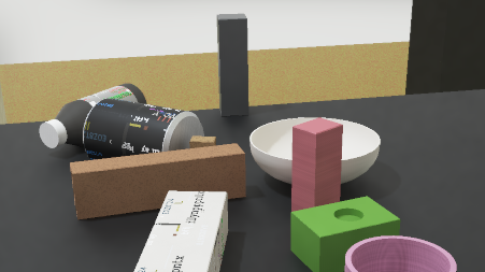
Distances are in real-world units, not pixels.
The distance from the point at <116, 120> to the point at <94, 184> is 0.101 m.
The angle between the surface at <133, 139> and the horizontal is 69°.
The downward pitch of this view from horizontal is 20°.
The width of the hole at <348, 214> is 0.025 m.
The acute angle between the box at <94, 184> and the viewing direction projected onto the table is 74°.
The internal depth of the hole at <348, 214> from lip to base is 0.006 m.
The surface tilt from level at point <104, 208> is 90°.
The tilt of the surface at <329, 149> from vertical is 0°.
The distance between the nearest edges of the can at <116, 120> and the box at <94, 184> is 0.007 m.
